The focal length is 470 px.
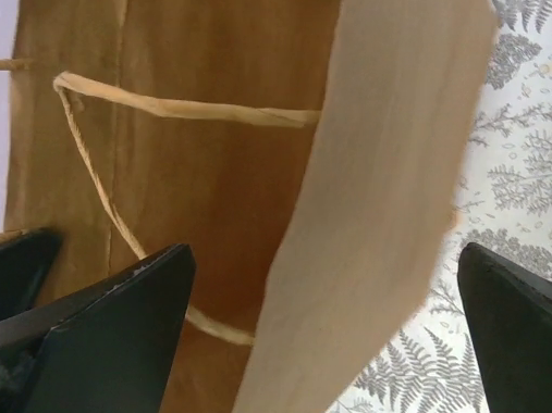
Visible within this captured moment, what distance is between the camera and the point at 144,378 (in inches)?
4.63

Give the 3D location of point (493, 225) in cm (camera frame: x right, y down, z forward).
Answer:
(21.8, 1.9, 45.1)

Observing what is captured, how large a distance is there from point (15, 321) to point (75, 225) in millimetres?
139

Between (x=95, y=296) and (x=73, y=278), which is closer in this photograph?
(x=95, y=296)

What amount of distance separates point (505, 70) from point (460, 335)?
0.28 metres

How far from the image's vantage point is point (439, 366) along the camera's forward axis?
0.47 m

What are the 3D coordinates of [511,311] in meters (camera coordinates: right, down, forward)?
(0.054, 0.024, 0.102)

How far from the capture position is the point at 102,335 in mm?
97

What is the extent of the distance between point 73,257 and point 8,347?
0.16 m

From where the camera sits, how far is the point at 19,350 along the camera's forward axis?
0.07 meters

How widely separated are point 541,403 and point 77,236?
19.6cm

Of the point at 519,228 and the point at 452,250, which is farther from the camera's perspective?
the point at 452,250

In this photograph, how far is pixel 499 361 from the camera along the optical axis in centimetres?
11.1

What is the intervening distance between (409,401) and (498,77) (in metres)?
0.35

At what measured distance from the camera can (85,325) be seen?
0.09 m

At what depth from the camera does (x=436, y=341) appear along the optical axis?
47.6 centimetres

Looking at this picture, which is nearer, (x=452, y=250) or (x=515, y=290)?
(x=515, y=290)

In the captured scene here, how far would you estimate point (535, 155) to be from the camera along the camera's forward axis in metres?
0.43

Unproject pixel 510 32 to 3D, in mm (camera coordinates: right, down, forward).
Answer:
(243, -182, 462)

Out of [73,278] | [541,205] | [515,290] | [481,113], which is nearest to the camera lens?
[515,290]

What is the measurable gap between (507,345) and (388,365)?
0.43 m

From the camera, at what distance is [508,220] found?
0.44 metres

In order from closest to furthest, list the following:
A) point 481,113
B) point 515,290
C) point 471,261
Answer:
1. point 515,290
2. point 471,261
3. point 481,113
